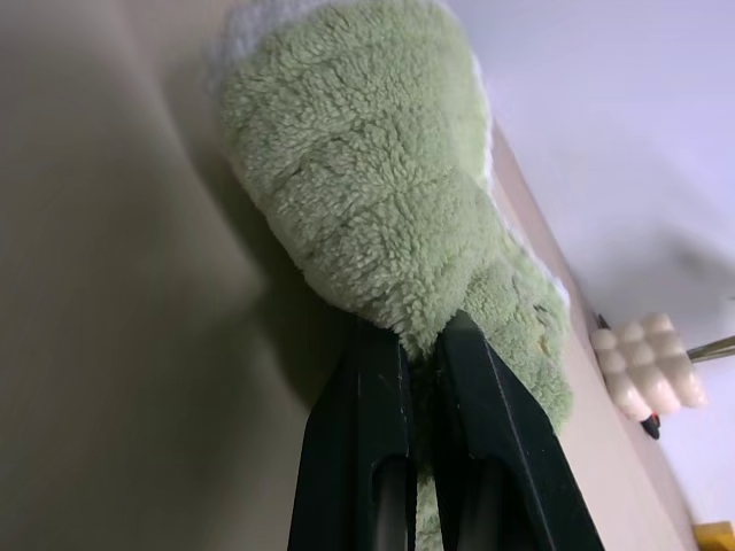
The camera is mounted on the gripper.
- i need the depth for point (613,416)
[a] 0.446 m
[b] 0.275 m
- a
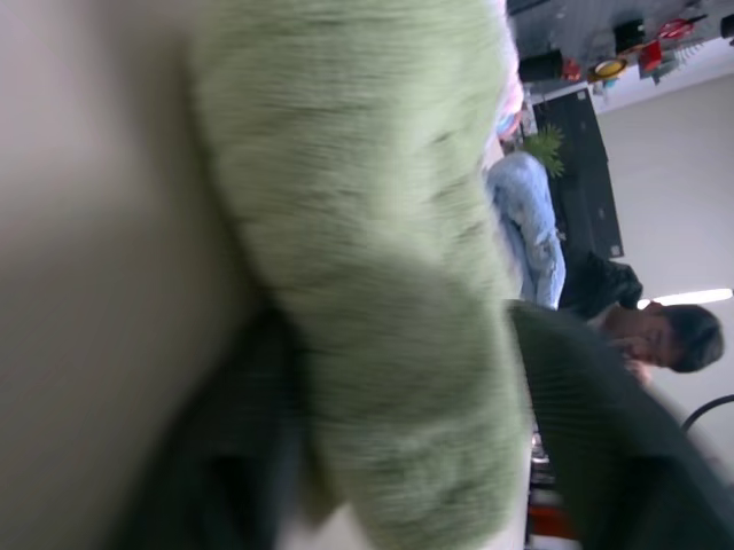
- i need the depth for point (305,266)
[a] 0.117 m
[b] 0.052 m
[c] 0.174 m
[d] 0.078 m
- d
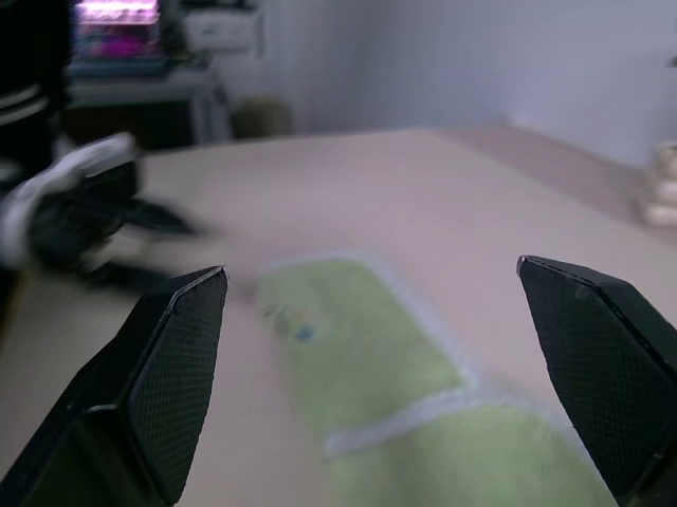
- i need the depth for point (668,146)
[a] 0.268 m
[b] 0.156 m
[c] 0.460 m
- c
